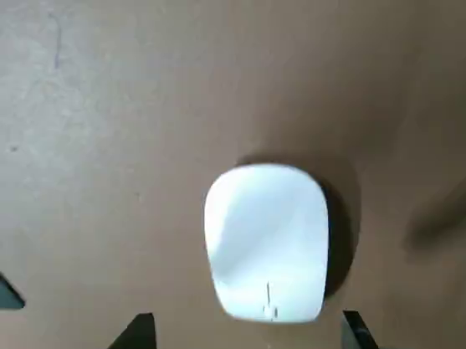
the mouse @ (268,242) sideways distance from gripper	right 0.8 cm
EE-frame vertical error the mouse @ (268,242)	up 3.6 cm
